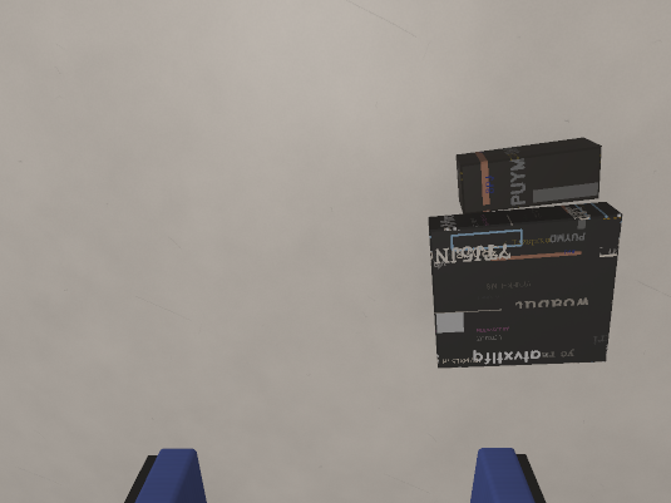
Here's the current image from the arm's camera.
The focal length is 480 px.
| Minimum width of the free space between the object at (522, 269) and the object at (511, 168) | 6 mm |
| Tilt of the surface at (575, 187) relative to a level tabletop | 0° |
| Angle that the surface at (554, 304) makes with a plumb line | 90° |
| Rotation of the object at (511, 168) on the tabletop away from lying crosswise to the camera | 10° |
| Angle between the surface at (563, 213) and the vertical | 1° |
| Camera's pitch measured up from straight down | 23° |
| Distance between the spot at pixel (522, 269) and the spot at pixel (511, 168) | 45 mm |
